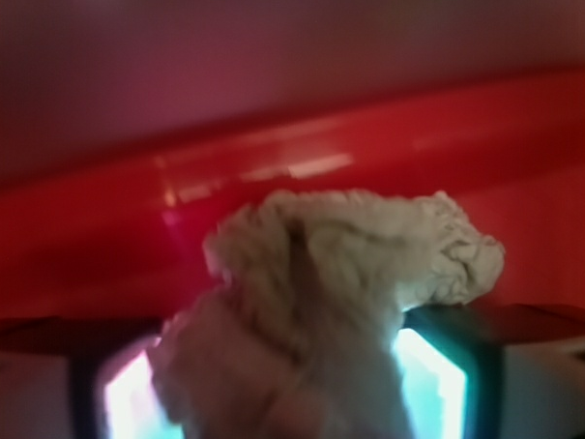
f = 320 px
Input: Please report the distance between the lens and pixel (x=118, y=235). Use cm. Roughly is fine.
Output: Looks like 7 centimetres.
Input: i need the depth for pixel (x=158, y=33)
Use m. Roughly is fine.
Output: It's roughly 0.07 metres from the lens.
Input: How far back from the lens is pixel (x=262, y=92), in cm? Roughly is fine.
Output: 8 centimetres or so.
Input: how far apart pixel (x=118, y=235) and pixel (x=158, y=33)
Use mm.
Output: Around 50 millimetres, point to point.
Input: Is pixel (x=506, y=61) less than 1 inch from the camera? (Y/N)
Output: N.
